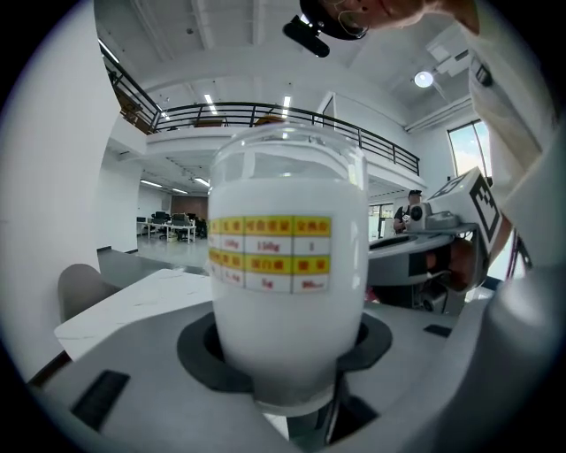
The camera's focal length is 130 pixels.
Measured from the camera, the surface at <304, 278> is 0.05 m away.
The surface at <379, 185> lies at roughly 3.79 m from the camera.
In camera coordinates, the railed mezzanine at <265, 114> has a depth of 2.64 m.
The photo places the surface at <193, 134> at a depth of 2.04 m.
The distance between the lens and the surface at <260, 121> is 2.53 m.
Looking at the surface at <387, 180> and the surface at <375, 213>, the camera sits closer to the surface at <387, 180>.
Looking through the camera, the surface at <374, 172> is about 2.66 m away.
